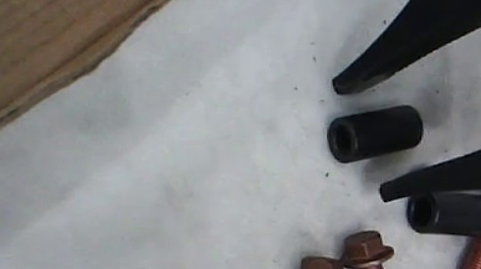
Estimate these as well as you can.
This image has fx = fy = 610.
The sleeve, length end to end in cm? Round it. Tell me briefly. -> The length of the sleeve is about 4 cm.
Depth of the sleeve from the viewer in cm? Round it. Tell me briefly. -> From the lens, the sleeve is about 22 cm away.
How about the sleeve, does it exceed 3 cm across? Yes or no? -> No
